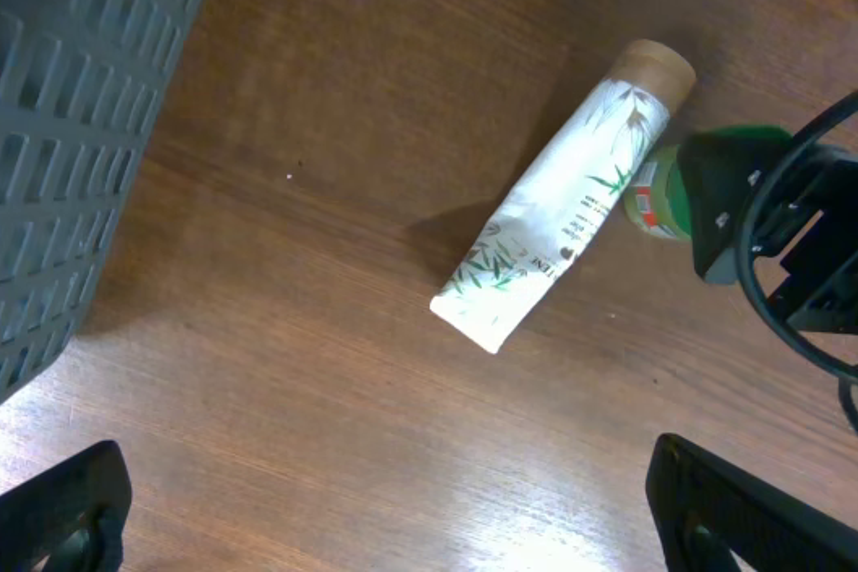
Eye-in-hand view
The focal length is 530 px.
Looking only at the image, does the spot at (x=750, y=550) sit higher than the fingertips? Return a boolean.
False.
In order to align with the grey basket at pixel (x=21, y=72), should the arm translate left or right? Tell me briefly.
Confirmed: left.
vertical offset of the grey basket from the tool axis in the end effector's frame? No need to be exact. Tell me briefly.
6cm up.
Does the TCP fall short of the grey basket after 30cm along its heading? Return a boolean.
false
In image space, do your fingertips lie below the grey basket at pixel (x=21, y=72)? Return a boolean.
True.
